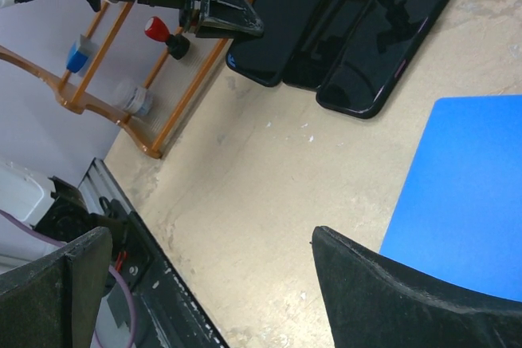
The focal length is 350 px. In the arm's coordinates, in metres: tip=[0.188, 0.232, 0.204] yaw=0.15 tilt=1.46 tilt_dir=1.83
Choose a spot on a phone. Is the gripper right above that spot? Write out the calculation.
Phone: at (390, 31)
Going straight down, the gripper lands at: (390, 303)
Gap right in the picture: about 0.070 m
Gap up in the picture: about 0.245 m
Picture right, in the arm's axes = (cos(yaw), sin(yaw)) = (cos(0.15), sin(0.15)) = (0.989, 0.149)
Picture up, in the arm's axes = (-sin(yaw), cos(yaw)) = (-0.149, 0.989)
Move = gap right * picture right + gap up * picture up = 0.070 * (0.989, 0.149) + 0.245 * (-0.149, 0.989) = (0.033, 0.253) m
Goal = tip + move = (0.188, 0.232) + (0.033, 0.253) = (0.221, 0.485) m
Distance to move = sqrt(0.033^2 + 0.253^2) = 0.255 m
Lined up (within 0.02 m)? 0.255 >= 0.02, so no
